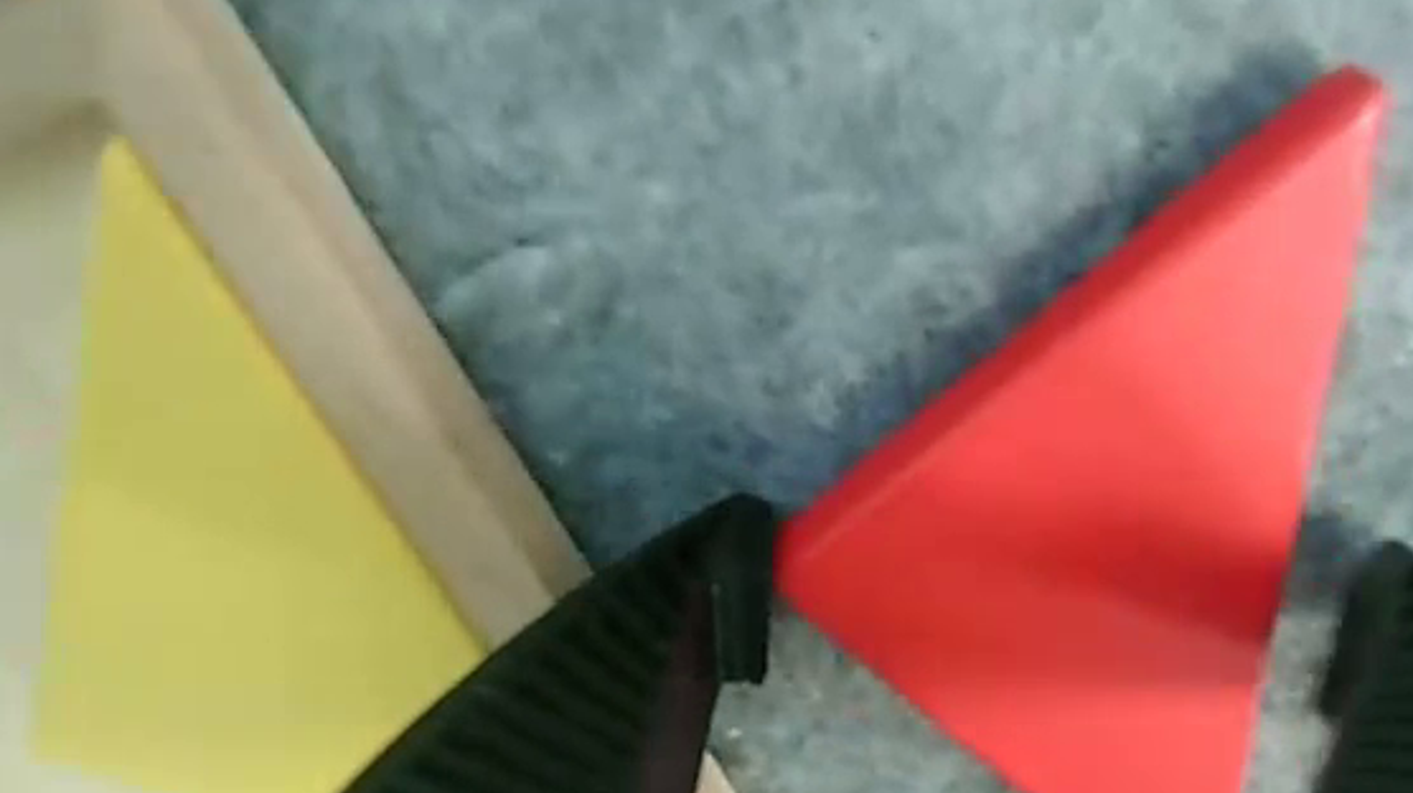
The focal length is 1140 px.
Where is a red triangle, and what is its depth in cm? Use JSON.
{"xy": [1053, 560], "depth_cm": 10.8}
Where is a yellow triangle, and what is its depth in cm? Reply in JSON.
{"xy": [245, 623], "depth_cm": 10.9}
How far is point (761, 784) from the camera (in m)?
0.129
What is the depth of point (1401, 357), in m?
0.106
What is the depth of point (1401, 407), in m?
0.108
